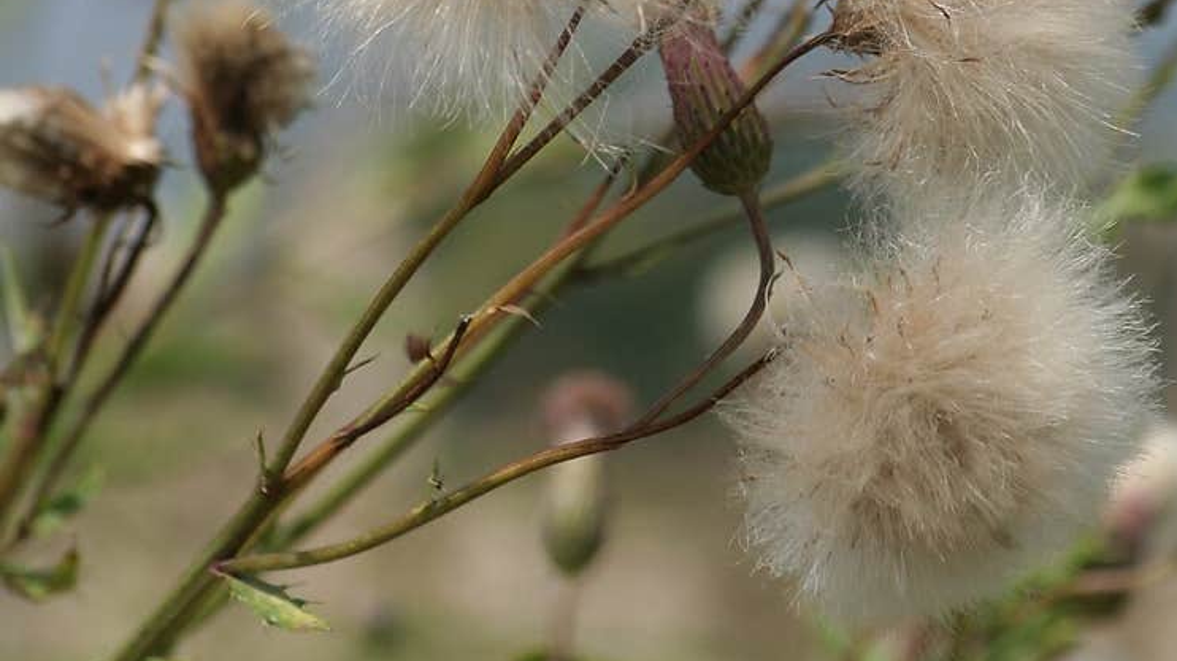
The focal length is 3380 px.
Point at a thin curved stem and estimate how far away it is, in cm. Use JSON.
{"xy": [413, 263], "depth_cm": 18.6}
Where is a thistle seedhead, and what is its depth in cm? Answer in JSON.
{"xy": [943, 414], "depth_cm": 19.5}
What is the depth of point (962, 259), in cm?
19.3
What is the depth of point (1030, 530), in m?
0.197
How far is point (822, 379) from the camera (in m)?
0.194
